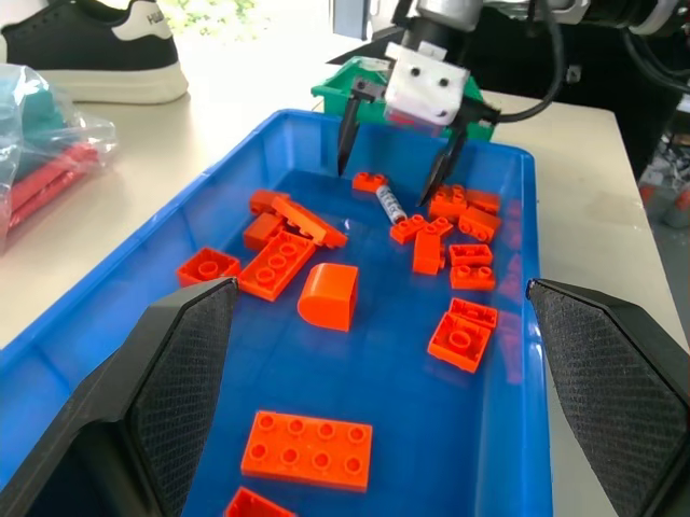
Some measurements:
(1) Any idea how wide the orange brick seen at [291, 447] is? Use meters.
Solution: 0.029 meters
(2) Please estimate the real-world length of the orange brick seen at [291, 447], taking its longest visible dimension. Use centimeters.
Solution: 5.8 centimeters
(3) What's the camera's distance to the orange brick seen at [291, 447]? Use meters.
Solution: 0.196 meters
